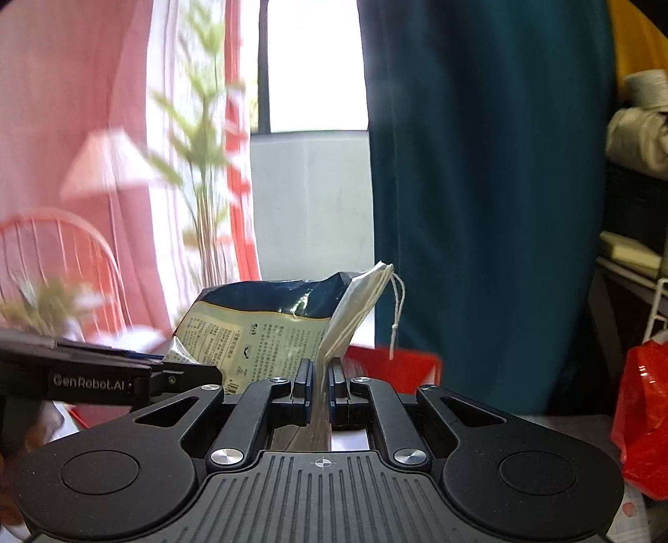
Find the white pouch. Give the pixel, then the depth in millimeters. (359, 301), 144 millimeters
